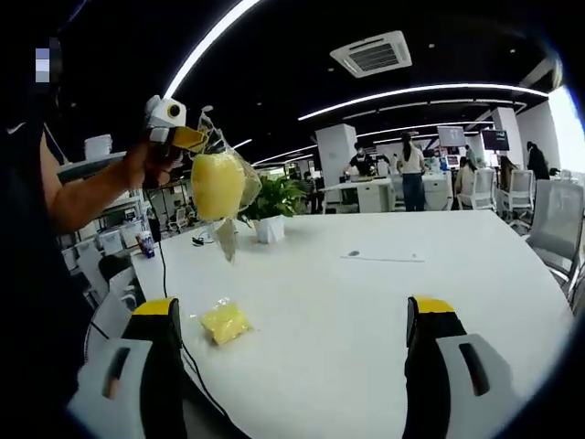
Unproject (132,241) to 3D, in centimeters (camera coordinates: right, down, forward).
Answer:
(-186.1, 29.2, 164.5)

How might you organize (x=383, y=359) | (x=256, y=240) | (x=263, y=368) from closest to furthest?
(x=383, y=359)
(x=263, y=368)
(x=256, y=240)

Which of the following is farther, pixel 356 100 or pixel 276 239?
pixel 356 100

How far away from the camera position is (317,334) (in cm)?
31.8

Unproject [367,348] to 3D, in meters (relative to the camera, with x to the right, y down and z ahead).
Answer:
(0.125, 0.223, 0.251)

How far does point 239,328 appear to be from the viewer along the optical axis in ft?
1.134

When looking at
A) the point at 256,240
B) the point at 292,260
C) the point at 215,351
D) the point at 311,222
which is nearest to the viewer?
the point at 215,351

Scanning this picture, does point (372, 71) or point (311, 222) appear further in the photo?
point (372, 71)

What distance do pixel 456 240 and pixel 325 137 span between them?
17.980 feet

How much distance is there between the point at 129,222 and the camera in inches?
65.42

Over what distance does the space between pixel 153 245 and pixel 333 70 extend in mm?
3236

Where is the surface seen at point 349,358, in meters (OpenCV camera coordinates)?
(0.090, 0.230, 0.240)

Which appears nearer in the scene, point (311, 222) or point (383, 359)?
point (383, 359)

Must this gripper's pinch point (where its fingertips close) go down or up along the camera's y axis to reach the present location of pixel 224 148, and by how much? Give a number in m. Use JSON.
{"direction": "up", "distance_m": 0.128}

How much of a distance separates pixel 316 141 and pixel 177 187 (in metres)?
4.771

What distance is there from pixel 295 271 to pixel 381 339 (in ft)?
1.273

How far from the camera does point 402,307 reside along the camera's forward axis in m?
0.328

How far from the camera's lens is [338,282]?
0.504m

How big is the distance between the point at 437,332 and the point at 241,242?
1.090 m

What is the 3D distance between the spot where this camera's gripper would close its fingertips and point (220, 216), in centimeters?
11.9

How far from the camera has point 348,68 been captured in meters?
1.911

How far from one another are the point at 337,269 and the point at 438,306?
0.529 m

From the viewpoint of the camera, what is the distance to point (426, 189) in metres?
2.443

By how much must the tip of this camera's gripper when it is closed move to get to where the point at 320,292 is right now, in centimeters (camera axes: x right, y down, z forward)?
(5.8, 14.1, 34.4)

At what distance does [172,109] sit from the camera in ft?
0.789

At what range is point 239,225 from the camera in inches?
64.37

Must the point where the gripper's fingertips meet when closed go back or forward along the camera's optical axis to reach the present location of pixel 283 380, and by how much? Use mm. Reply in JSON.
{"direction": "forward", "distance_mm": 90}
